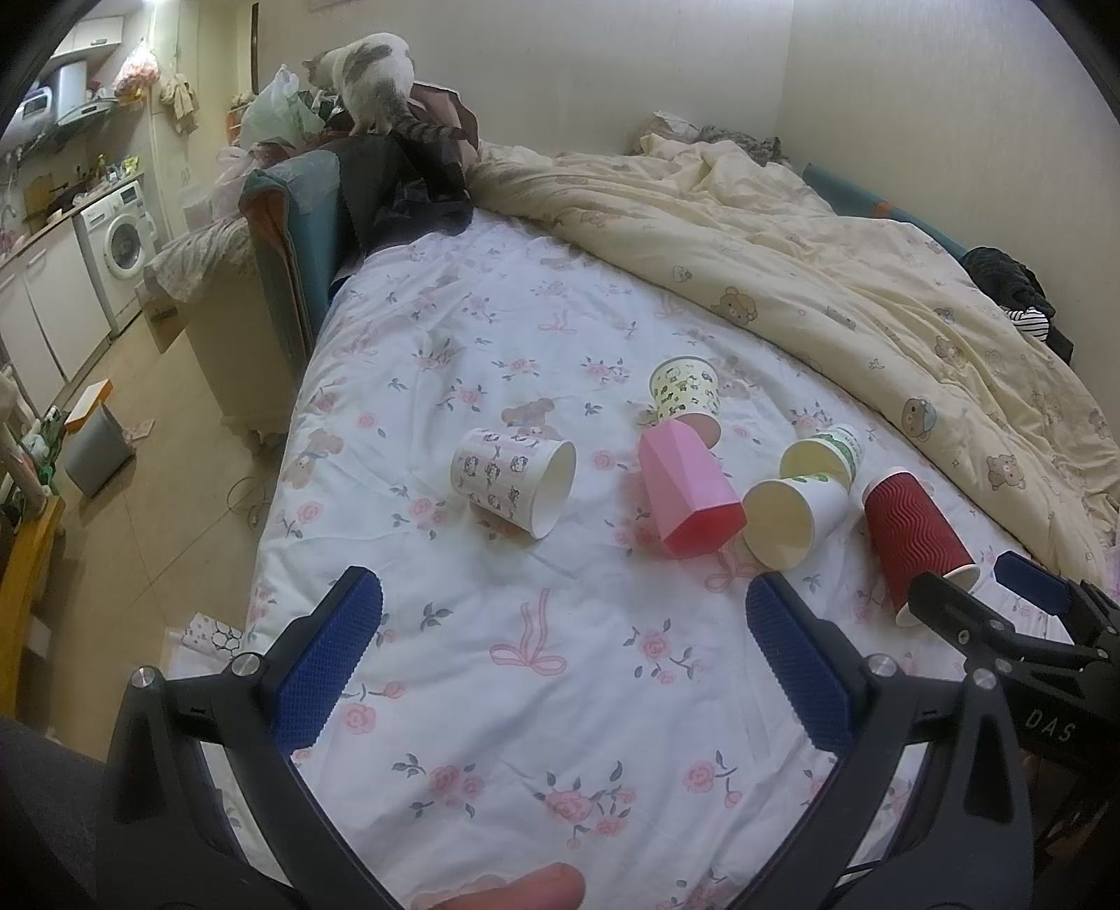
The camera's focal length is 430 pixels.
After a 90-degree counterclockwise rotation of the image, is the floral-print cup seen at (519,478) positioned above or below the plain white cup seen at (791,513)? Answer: Below.
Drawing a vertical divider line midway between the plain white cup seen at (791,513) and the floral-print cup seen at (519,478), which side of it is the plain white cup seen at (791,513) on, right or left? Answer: Right.
